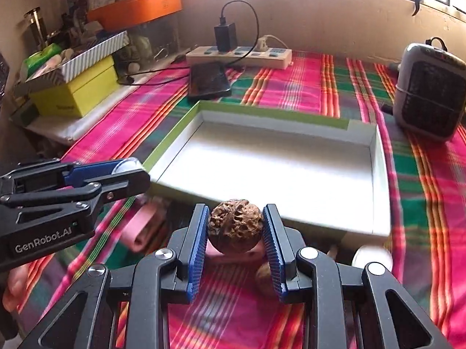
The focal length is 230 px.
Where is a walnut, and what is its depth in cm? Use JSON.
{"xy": [235, 224], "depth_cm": 10.6}
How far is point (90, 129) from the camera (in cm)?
36.9
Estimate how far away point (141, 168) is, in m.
0.16
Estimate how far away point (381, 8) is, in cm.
38.6
